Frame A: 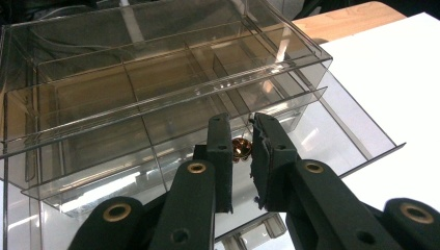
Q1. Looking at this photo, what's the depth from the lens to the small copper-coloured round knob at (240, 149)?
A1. 107 millimeters.

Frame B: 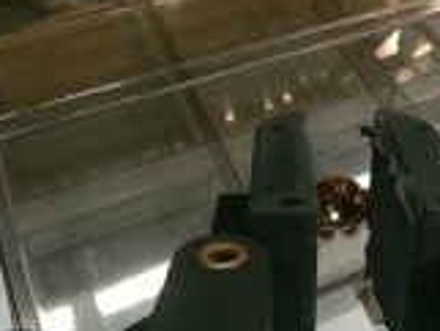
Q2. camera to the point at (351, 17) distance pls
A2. 216 millimeters.

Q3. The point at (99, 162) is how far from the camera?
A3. 210 millimeters.

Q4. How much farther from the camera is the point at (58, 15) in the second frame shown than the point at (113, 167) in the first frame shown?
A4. 134 millimeters.

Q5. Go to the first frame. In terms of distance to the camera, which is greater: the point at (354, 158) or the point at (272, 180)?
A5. The point at (354, 158).

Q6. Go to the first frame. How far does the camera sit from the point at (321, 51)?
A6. 178 millimeters.

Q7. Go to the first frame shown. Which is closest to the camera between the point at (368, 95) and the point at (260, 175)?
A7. The point at (260, 175).

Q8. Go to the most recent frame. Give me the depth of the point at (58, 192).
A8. 201 millimeters.

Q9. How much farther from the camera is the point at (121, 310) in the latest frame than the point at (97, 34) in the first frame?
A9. 57 millimeters.

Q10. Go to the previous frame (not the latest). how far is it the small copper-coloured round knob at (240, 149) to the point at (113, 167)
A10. 91 millimeters.

